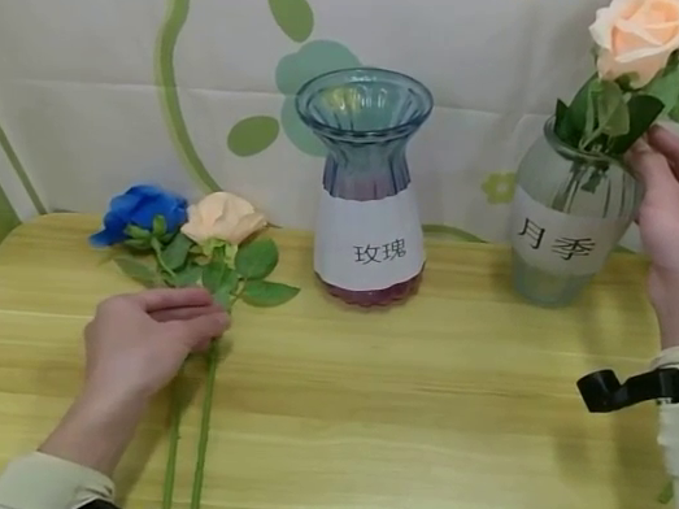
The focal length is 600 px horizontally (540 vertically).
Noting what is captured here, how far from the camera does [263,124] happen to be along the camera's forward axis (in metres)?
0.586

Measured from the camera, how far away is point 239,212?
627 mm

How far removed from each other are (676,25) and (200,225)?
457 millimetres

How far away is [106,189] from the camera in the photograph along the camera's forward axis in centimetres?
67.0

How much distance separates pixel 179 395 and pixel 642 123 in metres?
0.421

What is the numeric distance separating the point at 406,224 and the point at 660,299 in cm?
21.0

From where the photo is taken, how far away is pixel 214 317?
502 mm

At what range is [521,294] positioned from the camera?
1.800 feet

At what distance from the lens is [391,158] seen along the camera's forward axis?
18.13 inches

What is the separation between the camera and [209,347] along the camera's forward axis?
0.546 metres

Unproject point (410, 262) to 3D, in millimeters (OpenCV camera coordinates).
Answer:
(65, 8, 535)

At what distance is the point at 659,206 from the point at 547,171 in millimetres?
98

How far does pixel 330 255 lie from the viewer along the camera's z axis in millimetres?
522

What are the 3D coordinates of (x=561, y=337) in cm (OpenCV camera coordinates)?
(20.6, 8.5, 53.7)

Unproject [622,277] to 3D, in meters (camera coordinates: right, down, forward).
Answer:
(0.286, 0.026, 0.579)

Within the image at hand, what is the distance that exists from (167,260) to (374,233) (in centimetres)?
24.2

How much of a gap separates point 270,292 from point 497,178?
25.2 centimetres

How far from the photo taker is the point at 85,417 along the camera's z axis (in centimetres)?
39.8
